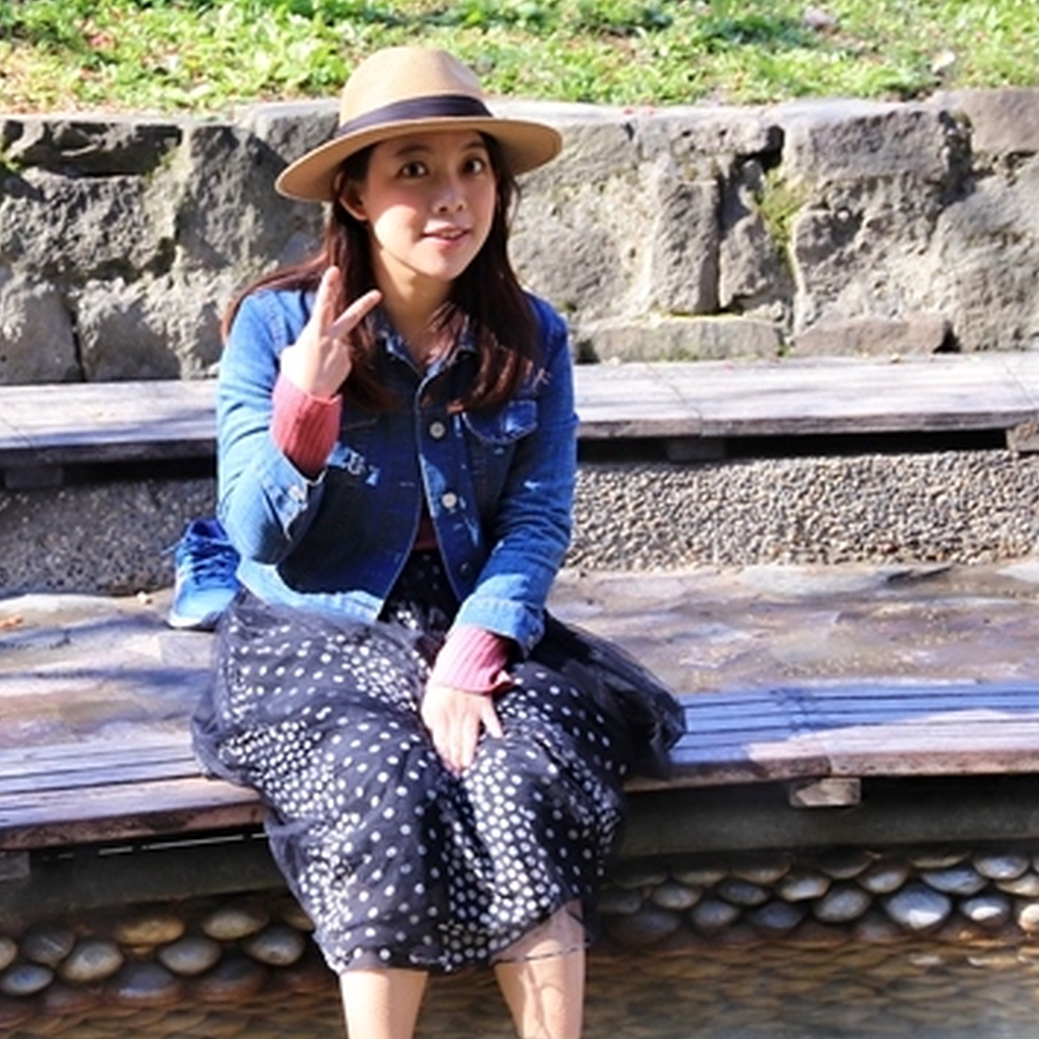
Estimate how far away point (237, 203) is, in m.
6.23
